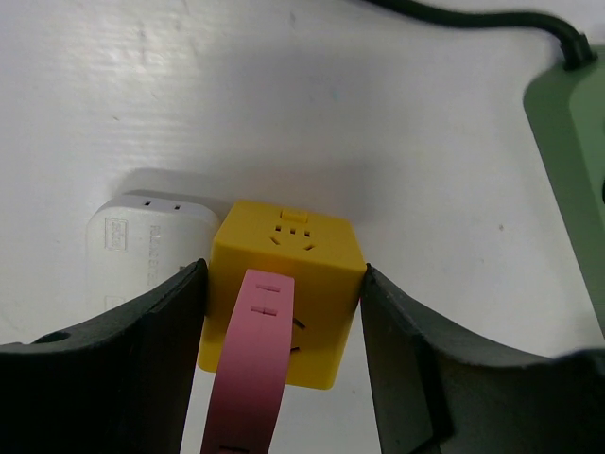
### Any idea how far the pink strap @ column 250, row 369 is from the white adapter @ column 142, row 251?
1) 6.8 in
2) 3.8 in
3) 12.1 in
2

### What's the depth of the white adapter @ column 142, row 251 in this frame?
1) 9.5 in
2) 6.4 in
2

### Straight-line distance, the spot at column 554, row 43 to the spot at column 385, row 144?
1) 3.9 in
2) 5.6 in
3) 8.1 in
1

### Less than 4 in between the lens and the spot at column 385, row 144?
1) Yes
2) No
2

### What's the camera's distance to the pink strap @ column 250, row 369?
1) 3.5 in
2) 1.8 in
1

